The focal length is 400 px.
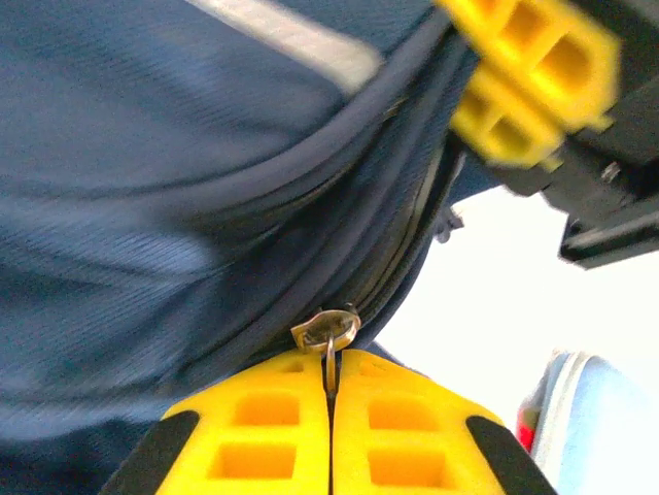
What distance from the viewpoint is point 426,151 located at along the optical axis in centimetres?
9.3

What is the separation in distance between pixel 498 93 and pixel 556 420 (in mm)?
281

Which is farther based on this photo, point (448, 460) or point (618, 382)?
point (618, 382)

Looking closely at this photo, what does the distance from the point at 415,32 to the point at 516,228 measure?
0.303 metres

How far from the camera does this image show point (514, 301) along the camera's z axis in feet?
1.070

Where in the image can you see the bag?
[155, 155]

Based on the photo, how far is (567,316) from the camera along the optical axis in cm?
35.5

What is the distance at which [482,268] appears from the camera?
0.316 metres

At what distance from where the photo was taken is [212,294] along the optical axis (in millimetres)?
94

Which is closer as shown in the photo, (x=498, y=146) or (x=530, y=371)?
(x=498, y=146)

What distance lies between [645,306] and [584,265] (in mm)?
384

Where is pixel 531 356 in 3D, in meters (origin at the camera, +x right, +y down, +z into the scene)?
(0.165, 0.090, 0.325)

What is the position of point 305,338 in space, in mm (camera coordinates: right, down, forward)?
(-5, 21, 90)

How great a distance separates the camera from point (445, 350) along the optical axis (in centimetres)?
28.6

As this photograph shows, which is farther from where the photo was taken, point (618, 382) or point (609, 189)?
point (618, 382)

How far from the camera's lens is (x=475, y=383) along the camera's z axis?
29.3cm

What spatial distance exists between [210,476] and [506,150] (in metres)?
0.097

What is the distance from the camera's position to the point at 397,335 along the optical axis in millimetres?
269
